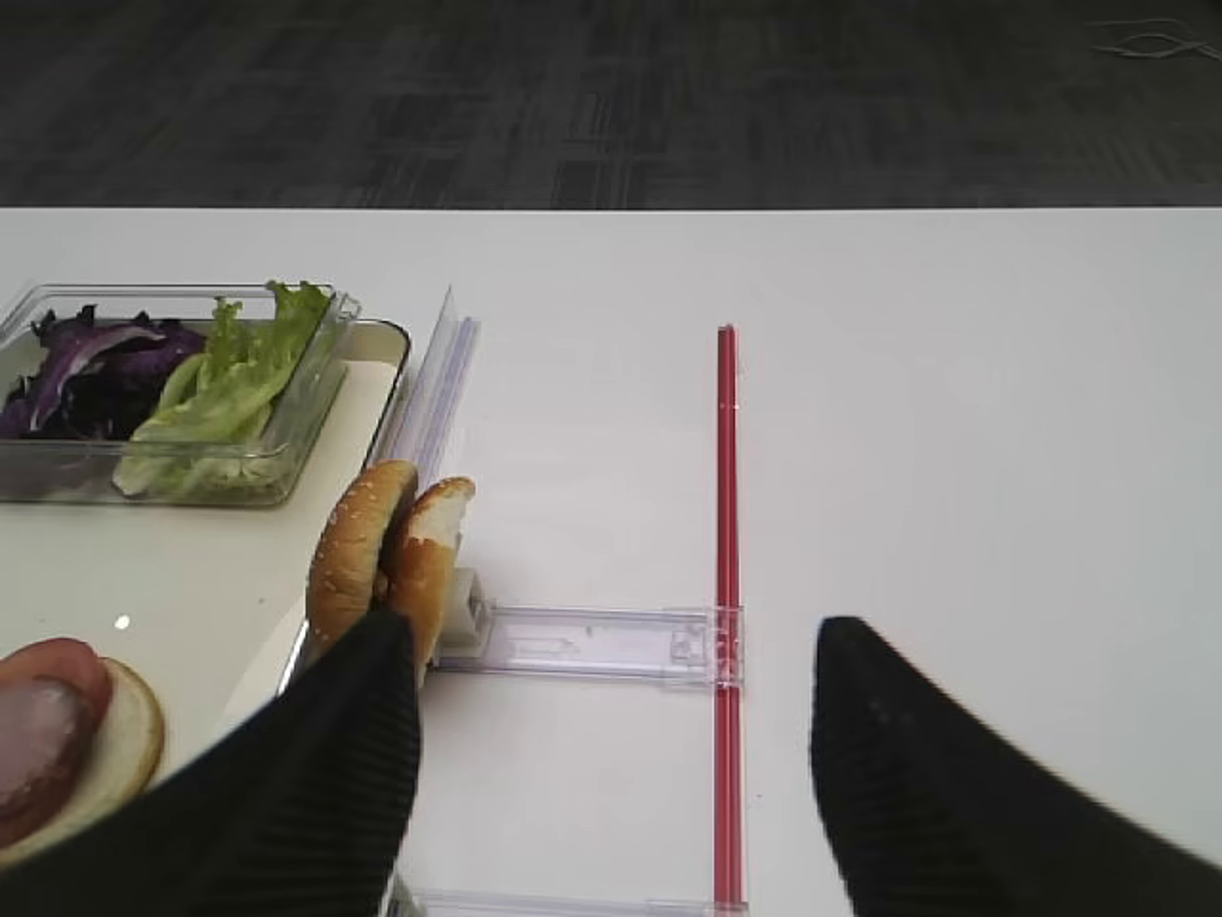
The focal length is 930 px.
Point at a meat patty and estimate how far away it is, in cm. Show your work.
Location: (44, 711)
Edges: (46, 677), (46, 820)
Size in pixels = 820 - 677 = 143 px
True size ≈ 5.5 cm
Depth = focal length · true size / size in pixels = 930 · 5.5 / 143 = 35.8 cm
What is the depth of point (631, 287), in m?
0.611
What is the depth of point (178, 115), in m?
2.120
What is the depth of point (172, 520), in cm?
48.2
